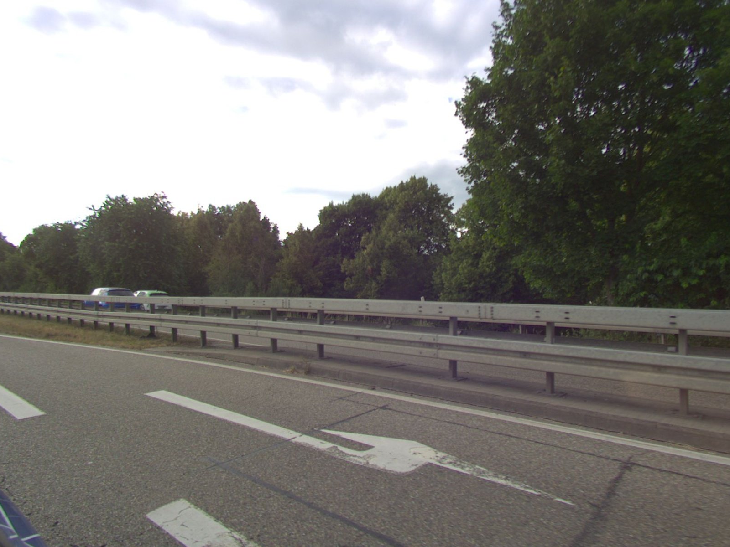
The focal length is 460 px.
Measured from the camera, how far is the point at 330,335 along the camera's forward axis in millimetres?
7541

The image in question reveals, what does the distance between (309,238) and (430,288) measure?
16032 mm

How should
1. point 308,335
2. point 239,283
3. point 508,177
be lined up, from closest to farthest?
point 308,335 → point 508,177 → point 239,283

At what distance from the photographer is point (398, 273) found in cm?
3614

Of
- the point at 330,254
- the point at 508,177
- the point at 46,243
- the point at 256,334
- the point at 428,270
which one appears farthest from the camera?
the point at 46,243

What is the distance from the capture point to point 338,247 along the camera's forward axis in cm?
4471

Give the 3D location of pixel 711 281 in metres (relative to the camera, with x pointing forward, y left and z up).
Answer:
(13.45, -10.04, -0.24)

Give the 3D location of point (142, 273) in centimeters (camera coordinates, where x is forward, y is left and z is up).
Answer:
(3729, 1842, 2)

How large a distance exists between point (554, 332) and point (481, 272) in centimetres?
2366

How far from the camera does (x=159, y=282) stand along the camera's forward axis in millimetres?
39926

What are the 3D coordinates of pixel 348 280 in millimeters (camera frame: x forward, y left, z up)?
(36248, 1290, -534)

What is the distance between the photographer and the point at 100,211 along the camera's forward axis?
1560 inches

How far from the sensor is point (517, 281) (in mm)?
27783

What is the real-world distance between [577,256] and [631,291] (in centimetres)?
249

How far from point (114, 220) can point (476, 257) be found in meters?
32.2

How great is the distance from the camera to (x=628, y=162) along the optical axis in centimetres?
1439

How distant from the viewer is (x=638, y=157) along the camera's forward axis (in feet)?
51.2

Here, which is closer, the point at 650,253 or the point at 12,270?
the point at 650,253

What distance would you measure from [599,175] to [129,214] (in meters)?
36.5

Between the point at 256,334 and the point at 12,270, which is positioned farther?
the point at 12,270

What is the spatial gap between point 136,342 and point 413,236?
1167 inches

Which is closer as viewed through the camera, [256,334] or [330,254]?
[256,334]

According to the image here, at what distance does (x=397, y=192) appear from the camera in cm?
4318
